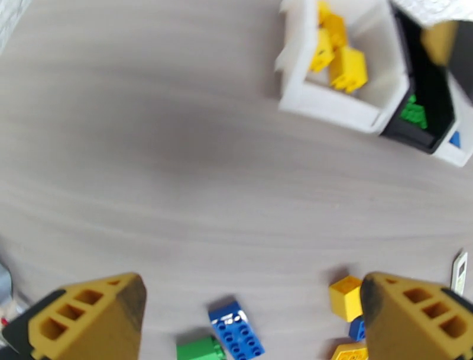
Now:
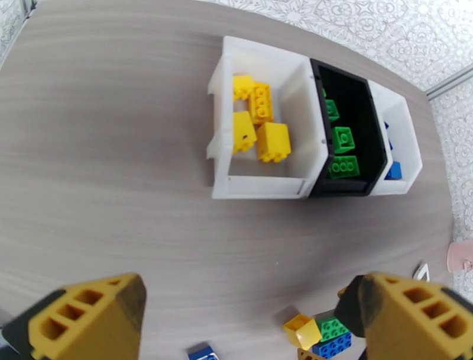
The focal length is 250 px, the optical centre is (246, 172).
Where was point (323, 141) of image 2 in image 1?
[403, 73]
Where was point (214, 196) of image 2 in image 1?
[281, 107]
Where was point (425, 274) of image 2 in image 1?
[463, 263]
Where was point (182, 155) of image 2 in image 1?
[247, 63]
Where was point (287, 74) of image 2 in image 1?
[362, 11]
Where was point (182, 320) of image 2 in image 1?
[213, 260]
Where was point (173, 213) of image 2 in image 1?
[227, 122]
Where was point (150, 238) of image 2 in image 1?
[194, 149]
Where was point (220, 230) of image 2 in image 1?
[281, 152]
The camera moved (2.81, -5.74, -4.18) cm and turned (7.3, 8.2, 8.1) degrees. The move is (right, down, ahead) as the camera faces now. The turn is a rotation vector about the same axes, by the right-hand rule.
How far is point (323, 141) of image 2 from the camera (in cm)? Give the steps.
In image 1: (403, 73)
Lens distortion: too large to triangulate
Depth ≈ 27.8 cm
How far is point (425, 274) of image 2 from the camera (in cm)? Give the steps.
In image 1: (463, 263)
Lens distortion: too large to triangulate
Depth ≈ 39.5 cm
